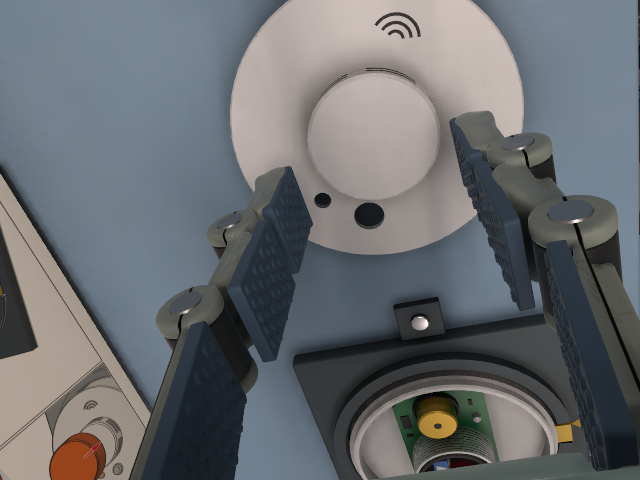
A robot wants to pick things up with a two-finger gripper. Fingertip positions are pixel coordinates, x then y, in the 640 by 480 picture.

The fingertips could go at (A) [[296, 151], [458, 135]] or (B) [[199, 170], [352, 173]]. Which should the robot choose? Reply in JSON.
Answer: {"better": "A", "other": "finger_hits_object"}

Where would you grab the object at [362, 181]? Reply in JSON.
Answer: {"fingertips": [[285, 136], [467, 129]]}

